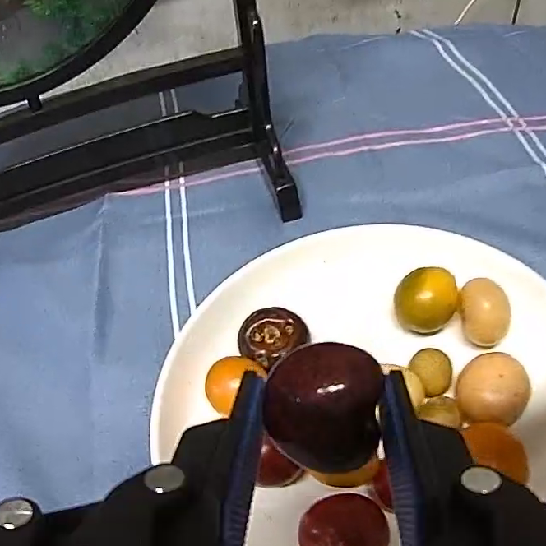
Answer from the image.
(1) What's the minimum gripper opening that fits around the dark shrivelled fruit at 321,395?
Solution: around 1.0 inches
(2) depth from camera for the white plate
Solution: around 12.7 inches
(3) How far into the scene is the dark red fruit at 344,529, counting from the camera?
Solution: around 7.7 inches
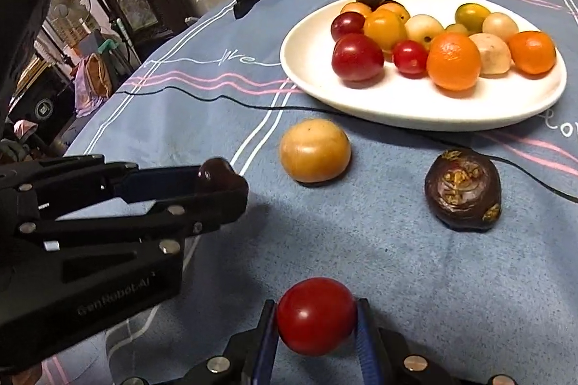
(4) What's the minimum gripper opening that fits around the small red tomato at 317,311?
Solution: around 1.2 inches
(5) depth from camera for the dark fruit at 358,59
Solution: around 7.5 inches
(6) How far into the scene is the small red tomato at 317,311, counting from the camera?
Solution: around 4.0 inches
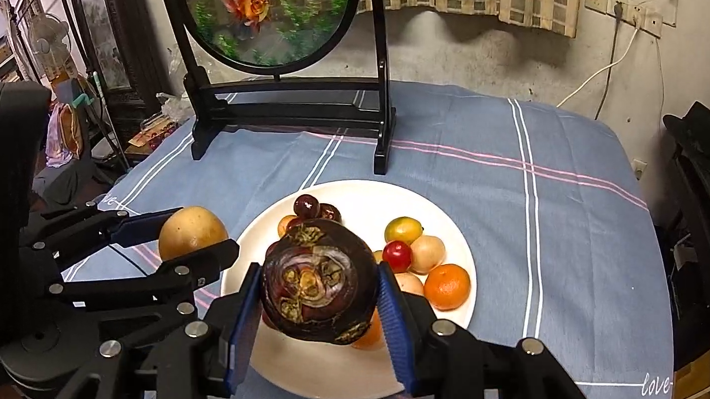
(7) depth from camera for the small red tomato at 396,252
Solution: around 10.8 inches
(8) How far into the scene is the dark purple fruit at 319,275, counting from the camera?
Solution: around 3.9 inches
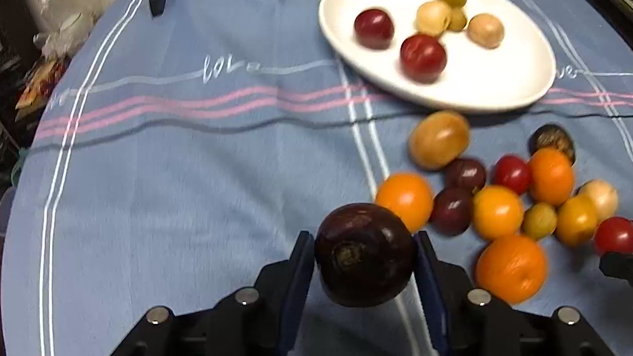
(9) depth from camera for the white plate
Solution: around 11.1 inches
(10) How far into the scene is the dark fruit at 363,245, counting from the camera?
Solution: around 4.3 inches
